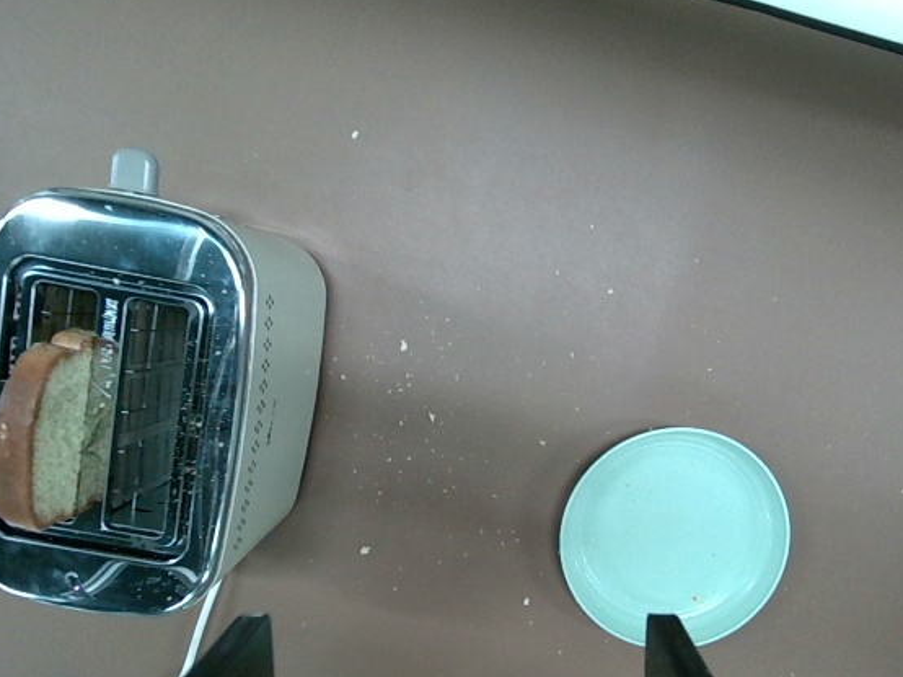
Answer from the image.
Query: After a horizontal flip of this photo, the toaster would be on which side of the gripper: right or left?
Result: Right
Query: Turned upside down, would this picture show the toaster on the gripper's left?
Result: No
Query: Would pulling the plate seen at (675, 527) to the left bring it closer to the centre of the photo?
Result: Yes
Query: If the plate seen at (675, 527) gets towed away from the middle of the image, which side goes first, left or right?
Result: Right
